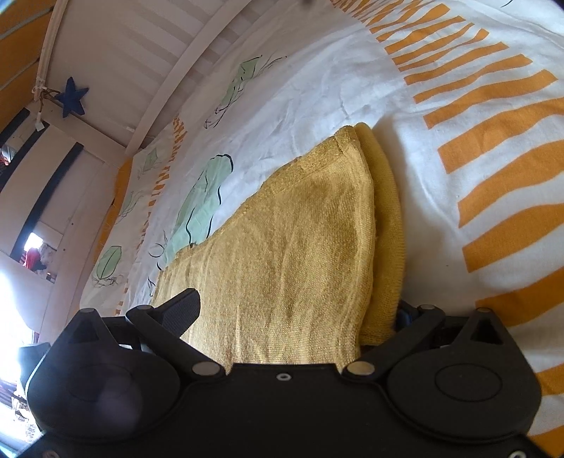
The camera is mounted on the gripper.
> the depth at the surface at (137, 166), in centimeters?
114.5 centimeters.
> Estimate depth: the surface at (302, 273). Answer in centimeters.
16.3 centimeters.
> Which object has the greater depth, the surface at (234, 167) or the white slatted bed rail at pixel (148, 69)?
The white slatted bed rail at pixel (148, 69).
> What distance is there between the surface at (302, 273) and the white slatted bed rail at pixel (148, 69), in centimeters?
125.7 centimeters.
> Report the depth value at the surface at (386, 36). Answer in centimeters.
21.7 centimeters.
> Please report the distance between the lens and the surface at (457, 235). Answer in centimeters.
10.4 centimeters.
